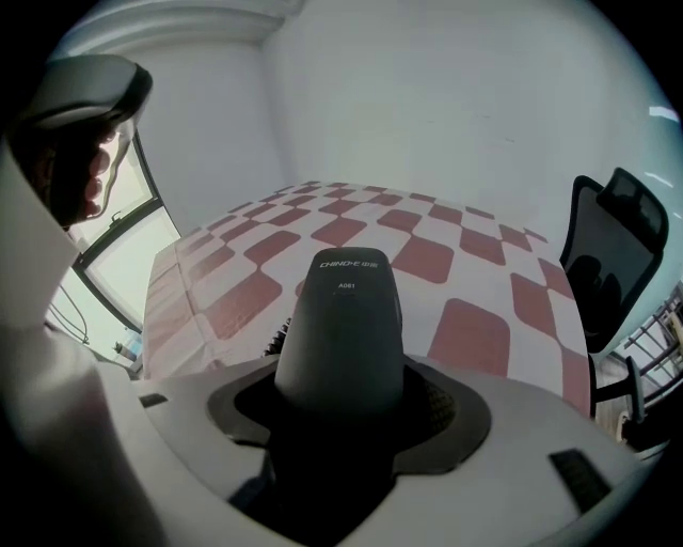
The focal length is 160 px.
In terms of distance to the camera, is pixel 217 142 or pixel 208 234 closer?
pixel 208 234

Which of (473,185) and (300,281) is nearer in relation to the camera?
(300,281)

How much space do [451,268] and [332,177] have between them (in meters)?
0.53

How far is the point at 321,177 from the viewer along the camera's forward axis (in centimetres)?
56.8

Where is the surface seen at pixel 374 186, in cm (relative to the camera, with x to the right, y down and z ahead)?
(9.4, -26.3, 44.9)

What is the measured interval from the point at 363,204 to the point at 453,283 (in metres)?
0.25

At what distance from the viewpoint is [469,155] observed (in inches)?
10.76

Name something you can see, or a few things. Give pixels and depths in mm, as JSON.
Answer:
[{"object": "black telephone handset", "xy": [343, 321], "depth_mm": 81}]

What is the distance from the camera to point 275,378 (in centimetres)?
7.2

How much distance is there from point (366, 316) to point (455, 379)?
0.178 ft

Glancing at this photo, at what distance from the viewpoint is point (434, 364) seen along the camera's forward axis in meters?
0.08

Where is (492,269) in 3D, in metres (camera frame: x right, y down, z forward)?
(0.189, -0.004, 0.161)

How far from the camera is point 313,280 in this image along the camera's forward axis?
103 mm

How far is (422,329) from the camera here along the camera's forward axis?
0.12 m

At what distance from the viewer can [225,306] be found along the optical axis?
0.16 meters

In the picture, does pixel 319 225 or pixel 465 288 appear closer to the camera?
pixel 465 288

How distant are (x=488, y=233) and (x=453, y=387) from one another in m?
0.29

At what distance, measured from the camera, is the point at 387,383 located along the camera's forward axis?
0.199 ft
